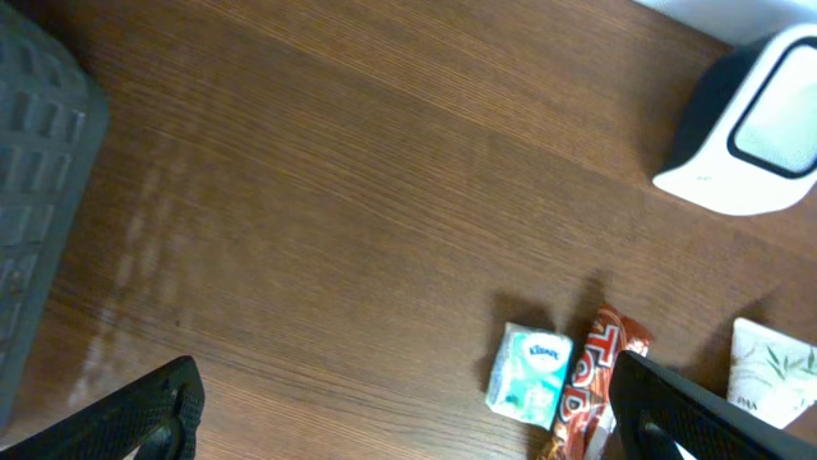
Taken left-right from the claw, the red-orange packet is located 6 inches to the right.
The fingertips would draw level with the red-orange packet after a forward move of 6 inches.
